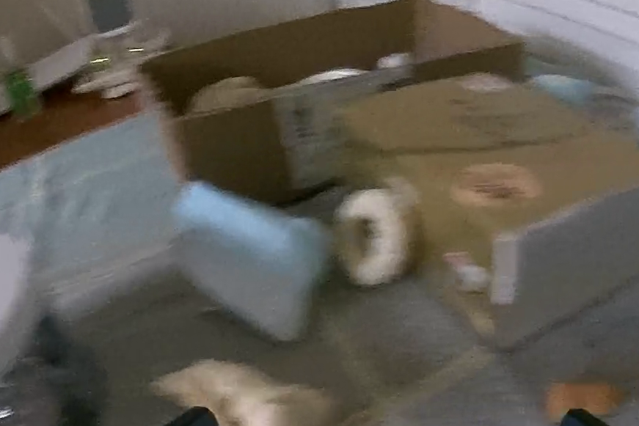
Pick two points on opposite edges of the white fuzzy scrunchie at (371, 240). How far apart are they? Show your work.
True size ≈ 4.1 cm
Edges: (368, 189), (387, 283)
Size in the image = √((387 - 368)² + (283 - 189)²) = 96 px
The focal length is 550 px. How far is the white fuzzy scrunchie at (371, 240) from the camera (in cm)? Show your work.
Depth = focal length · true size / size in the image = 550 · 4.1 / 96 = 23.5 cm
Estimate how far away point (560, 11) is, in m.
0.448
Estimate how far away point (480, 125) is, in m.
0.229
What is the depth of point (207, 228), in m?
0.230
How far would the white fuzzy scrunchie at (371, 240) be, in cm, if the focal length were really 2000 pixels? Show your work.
Depth = focal length · true size / size in the image = 2000 · 4.1 / 96 = 85.4 cm
